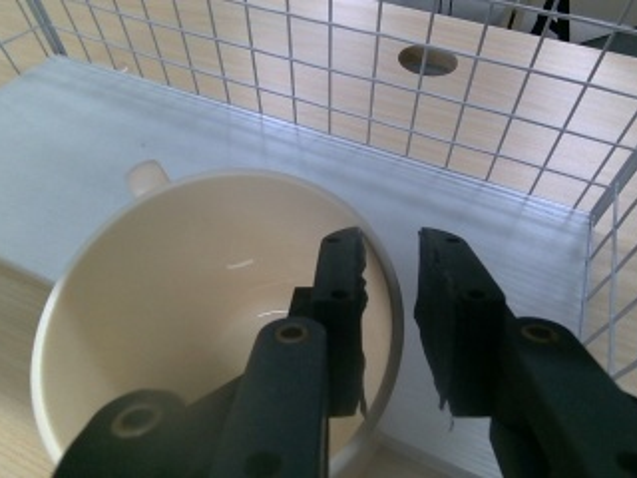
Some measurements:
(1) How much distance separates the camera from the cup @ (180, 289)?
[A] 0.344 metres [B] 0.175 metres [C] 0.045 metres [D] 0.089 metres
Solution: [B]
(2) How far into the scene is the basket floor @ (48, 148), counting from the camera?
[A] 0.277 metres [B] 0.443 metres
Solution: [A]
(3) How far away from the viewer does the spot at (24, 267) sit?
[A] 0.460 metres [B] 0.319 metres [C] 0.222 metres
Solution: [C]
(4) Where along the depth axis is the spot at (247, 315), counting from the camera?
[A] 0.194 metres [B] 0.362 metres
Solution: [A]
